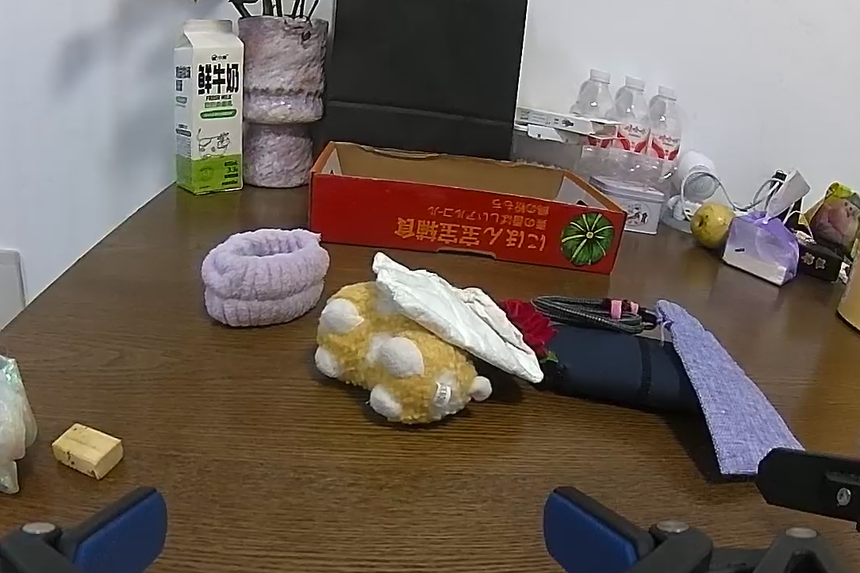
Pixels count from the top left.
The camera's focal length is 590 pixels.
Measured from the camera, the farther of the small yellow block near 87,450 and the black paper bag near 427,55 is the black paper bag.
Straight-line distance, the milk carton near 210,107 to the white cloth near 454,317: 54.0 cm.
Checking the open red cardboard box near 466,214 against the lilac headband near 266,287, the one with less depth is the lilac headband.
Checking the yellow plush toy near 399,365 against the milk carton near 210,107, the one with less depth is the yellow plush toy.
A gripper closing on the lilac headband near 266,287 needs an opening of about 8.8 cm.
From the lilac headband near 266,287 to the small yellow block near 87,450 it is 17.1 cm.
